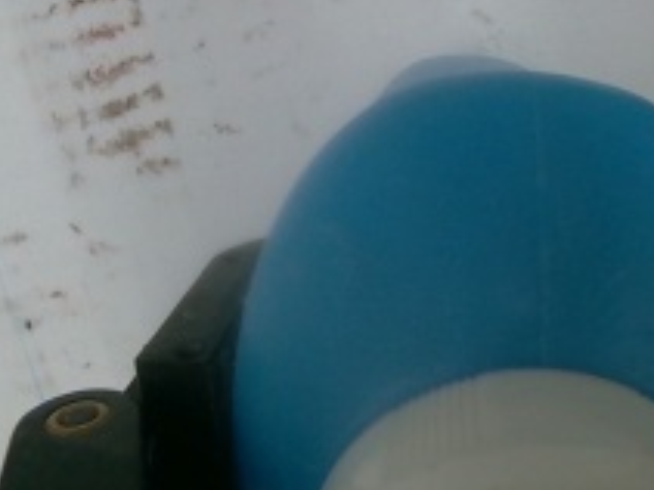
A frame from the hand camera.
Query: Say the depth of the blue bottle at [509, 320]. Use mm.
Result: 70
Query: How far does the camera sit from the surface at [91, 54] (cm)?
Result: 22.7
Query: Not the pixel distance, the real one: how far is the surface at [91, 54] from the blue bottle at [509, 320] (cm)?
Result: 19.7
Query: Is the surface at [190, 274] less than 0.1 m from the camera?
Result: no
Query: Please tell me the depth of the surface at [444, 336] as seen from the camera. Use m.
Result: 0.070
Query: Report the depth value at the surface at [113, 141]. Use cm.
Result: 23.3
